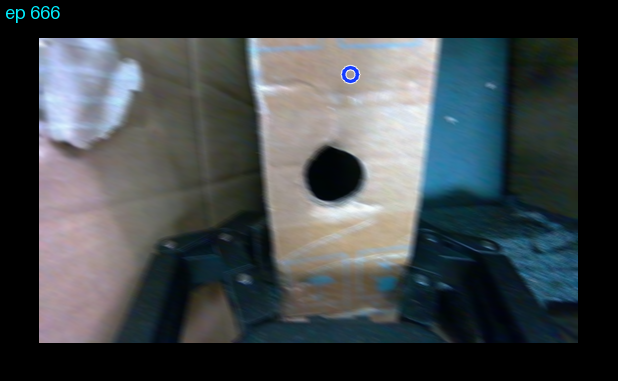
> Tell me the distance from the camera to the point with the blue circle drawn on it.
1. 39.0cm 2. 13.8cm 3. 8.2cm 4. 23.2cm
3
